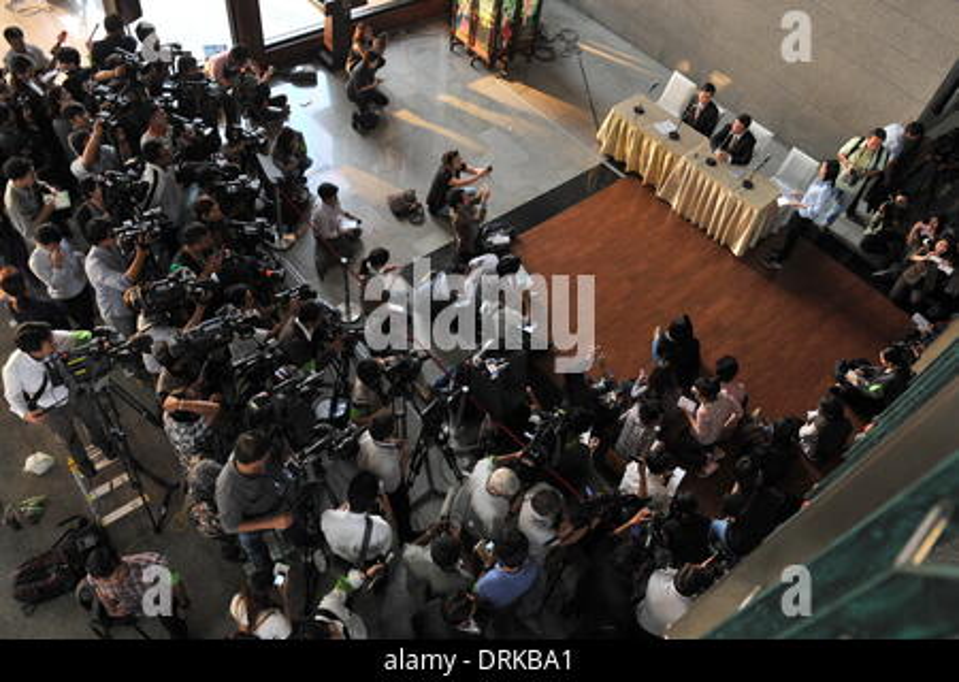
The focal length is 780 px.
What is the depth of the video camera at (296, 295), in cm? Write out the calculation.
Opposite edges: (274, 299), (316, 291)
Physical size: about 31.0 cm
Apparent size = sqrt((316 - 274)^2 + (299 - 291)^2) = 43 px
Depth = focal length * physical size / apparent size = 780 * 31.0 / 43 = 562.3 cm
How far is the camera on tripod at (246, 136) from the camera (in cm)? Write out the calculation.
Opposite edges: (225, 135), (267, 139)
Physical size: about 38.2 cm
Apparent size = sqrt((267 - 225)^2 + (139 - 135)^2) = 42 px
Depth = focal length * physical size / apparent size = 780 * 38.2 / 42 = 709.4 cm
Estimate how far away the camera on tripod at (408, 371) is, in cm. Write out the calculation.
Opposite edges: (382, 363), (423, 363)
Physical size: about 27.5 cm
Apparent size = 423 - 382 = 41 px
Depth = focal length * physical size / apparent size = 780 * 27.5 / 41 = 523.2 cm
